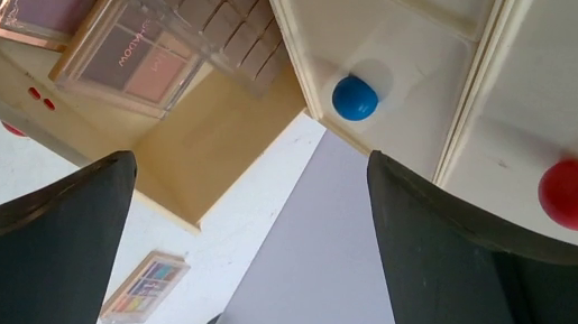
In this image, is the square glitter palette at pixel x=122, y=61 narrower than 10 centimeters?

Yes

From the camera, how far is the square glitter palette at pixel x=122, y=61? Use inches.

It's roughly 7.5 inches from the lens.

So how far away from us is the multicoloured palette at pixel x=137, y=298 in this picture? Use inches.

Close to 16.0 inches.

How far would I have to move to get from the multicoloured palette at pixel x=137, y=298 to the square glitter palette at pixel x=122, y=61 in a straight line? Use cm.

29.7 centimeters

